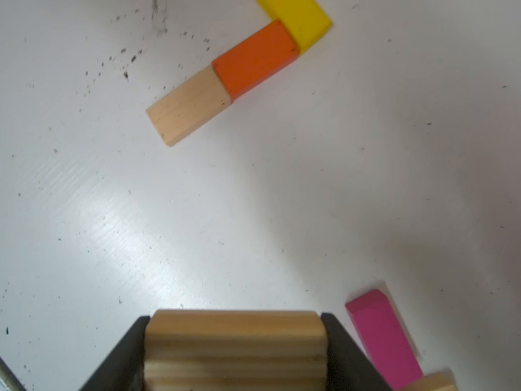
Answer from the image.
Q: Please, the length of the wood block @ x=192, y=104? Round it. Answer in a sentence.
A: It's 6 cm long.
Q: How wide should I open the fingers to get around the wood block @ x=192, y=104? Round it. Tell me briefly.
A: Approximately 3 cm.
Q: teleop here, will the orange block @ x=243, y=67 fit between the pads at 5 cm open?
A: yep
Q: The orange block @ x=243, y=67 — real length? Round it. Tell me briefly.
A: Roughly 6 cm.
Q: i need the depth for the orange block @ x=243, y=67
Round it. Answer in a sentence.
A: The camera is 20 cm from the orange block @ x=243, y=67.
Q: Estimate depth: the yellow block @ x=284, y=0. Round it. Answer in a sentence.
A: The camera is 20 cm from the yellow block @ x=284, y=0.
